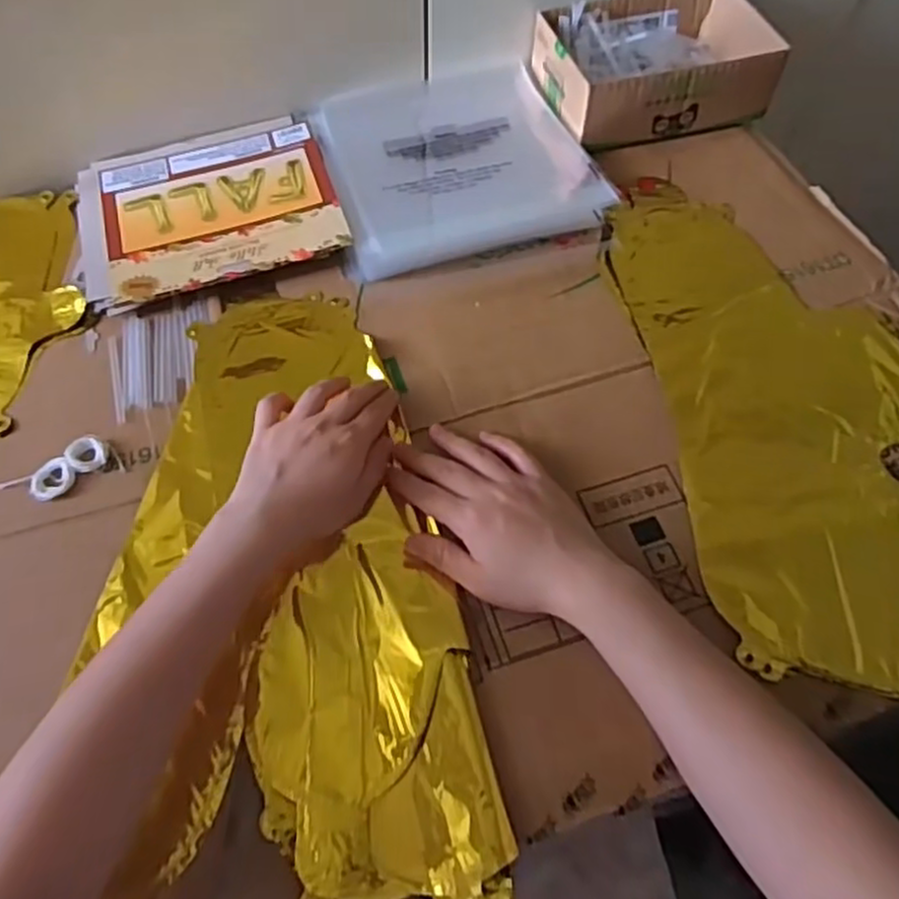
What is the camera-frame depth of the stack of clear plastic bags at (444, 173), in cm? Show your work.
Edges: (350, 260), (617, 193)
Physical size parallel to the image plane ≈ 24.2 cm
Size in pixels = √((617 - 350)² + (260 - 193)²) = 275 px
Focal length ≈ 750 px
Distance from the camera = focal length · physical size / size in pixels = 750 · 24.2 / 275 = 66.0 cm
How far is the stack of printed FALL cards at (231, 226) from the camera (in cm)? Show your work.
Edges: (78, 262), (336, 193)
Physical size parallel to the image plane ≈ 22.5 cm
Size in pixels = √((336 - 78)² + (262 - 193)²) = 267 px
Distance from the camera = focal length · physical size / size in pixels = 750 · 22.5 / 267 = 63.2 cm
